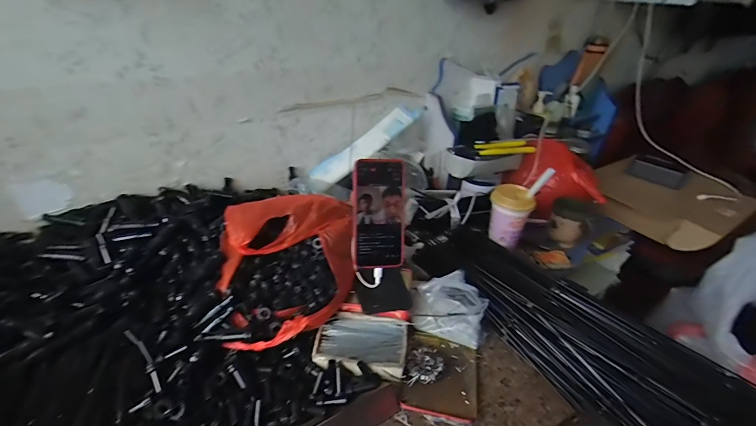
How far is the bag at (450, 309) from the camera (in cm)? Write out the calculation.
Edges: (458, 269), (459, 344)
Actual size across the view ≈ 11.8 cm
Size in the image = sqrt((459 - 458)^2 + (344 - 269)^2) = 75 px
Focal length ≈ 350 px
Depth = focal length * actual size / size in the image = 350 * 11.8 / 75 = 55.1 cm
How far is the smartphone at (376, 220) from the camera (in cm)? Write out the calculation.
Edges: (378, 159), (378, 267)
Actual size across the view ≈ 16.4 cm
Size in the image = 267 - 159 = 108 px
Depth = focal length * actual size / size in the image = 350 * 16.4 / 108 = 53.1 cm
